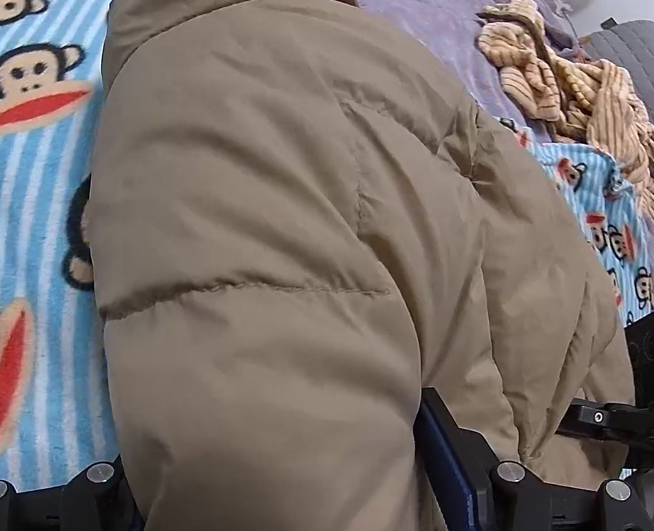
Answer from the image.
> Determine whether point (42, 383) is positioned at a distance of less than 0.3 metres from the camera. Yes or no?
yes
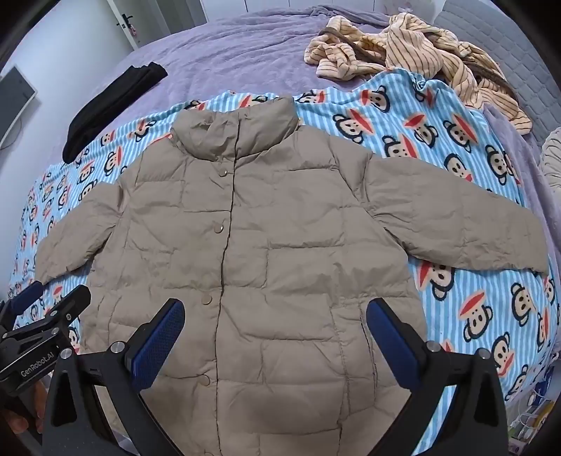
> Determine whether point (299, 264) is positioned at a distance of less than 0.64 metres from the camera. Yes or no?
yes
